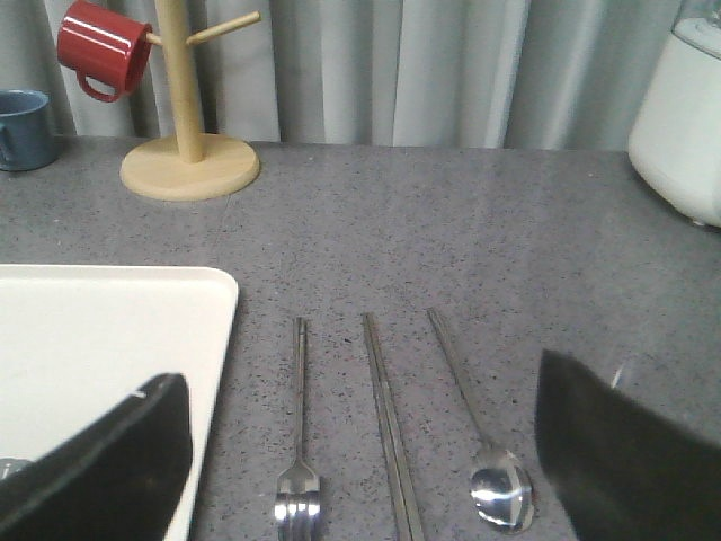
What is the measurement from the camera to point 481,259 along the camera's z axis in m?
0.513

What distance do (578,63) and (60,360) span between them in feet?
2.008

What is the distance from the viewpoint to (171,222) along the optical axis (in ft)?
1.770

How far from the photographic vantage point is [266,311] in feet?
1.447

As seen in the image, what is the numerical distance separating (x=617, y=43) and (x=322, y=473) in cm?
60.1

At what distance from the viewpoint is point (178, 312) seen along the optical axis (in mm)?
431

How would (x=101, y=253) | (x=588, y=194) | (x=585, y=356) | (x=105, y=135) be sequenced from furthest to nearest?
(x=105, y=135) > (x=588, y=194) > (x=101, y=253) > (x=585, y=356)

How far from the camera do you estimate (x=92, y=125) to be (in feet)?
2.223

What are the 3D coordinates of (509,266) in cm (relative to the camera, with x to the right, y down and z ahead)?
(13.9, 0.8, 50.7)

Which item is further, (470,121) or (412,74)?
(470,121)

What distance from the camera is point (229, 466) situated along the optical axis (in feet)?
1.079

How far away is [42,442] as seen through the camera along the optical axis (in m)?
0.334

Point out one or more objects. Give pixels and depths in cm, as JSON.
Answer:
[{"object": "grey desk", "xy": [474, 237], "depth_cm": 54.3}, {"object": "tray", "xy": [108, 339], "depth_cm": 40.4}]

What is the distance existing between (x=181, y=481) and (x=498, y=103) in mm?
660

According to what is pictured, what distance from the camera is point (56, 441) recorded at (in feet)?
1.100

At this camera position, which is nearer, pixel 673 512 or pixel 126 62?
pixel 673 512

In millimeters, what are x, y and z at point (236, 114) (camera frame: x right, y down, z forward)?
(-150, -177, 689)

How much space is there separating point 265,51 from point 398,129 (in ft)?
0.610
